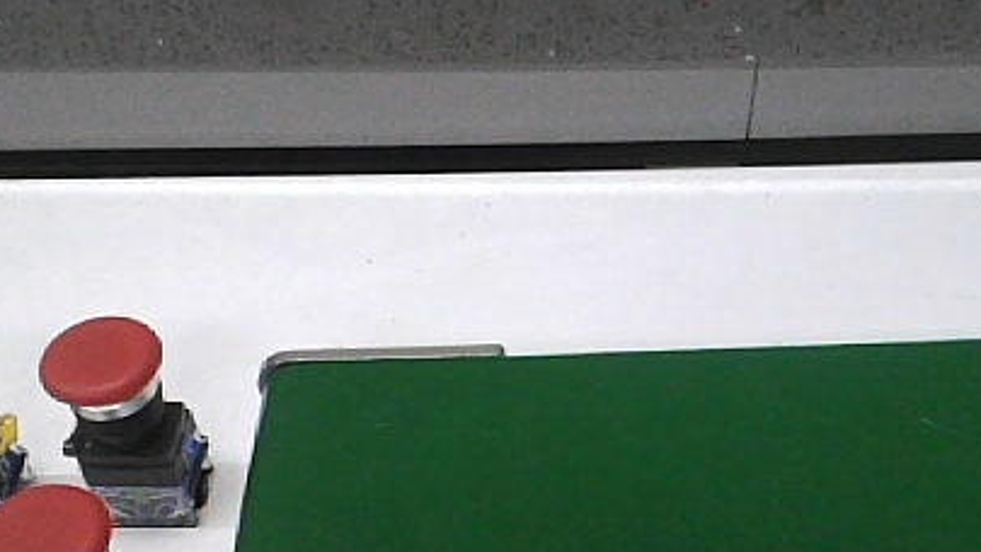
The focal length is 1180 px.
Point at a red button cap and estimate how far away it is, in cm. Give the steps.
Pixel: (98, 364)
Endpoints: (42, 361), (161, 361)
Apparent size = 161 - 42 = 119 px
True size ≈ 3.7 cm
Depth = focal length · true size / apparent size = 1180 · 3.7 / 119 = 36.7 cm
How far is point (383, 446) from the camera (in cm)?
36.0
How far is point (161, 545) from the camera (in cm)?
42.3
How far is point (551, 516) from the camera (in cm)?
34.1
